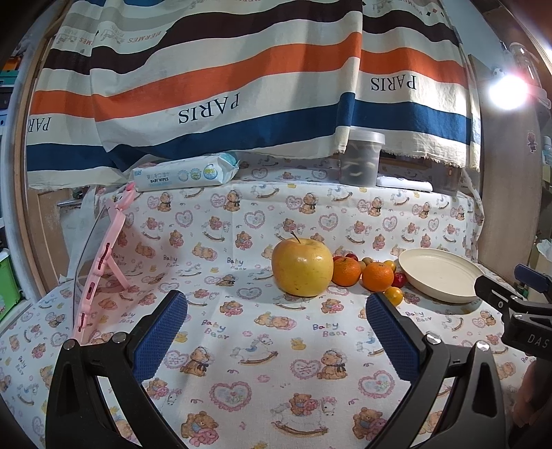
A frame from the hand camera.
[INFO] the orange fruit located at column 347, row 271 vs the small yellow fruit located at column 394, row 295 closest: small yellow fruit
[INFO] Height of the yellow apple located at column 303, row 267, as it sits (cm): 7.3
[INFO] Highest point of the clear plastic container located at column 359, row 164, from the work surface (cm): 24.2
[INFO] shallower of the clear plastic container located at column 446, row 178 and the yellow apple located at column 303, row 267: yellow apple
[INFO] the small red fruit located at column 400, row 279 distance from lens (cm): 29.0
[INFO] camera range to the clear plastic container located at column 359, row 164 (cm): 36.1
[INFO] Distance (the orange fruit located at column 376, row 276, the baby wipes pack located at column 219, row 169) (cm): 30.5
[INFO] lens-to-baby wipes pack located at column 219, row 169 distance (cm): 34.2
